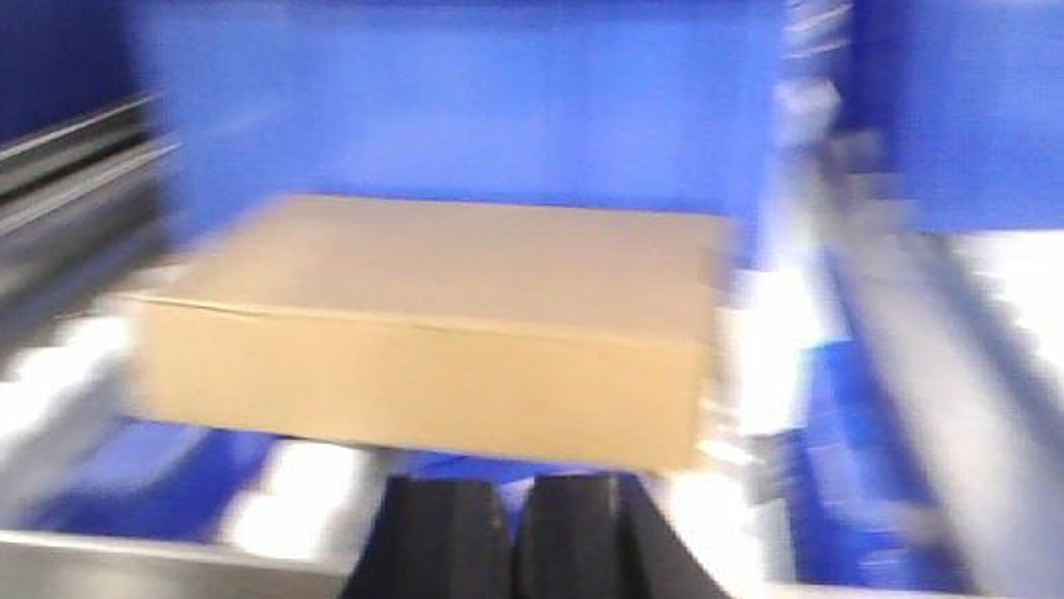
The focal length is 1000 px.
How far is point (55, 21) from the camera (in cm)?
83.8
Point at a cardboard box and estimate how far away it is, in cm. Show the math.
Position in the image: (490, 329)
Endpoints: (136, 295), (712, 346)
Size in the image = √((712 - 136)² + (346 - 295)²) = 578 px
Physical size ≈ 22.4 cm
Depth = focal length · physical size / size in the image = 1000 · 22.4 / 578 = 38.8 cm
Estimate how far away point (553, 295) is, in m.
0.385
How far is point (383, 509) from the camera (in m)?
0.103
